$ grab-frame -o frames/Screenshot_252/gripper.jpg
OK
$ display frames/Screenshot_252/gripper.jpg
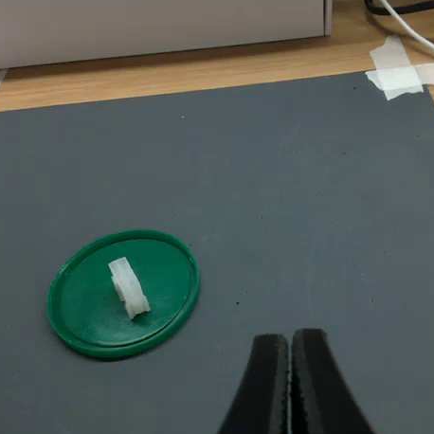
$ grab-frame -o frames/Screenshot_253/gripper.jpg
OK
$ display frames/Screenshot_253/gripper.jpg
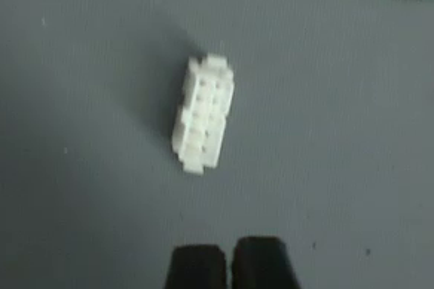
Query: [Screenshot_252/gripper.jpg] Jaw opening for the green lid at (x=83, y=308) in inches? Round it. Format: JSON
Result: {"answer_in": 3}
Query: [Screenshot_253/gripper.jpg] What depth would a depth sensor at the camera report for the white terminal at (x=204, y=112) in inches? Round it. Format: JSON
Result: {"answer_in": 9}
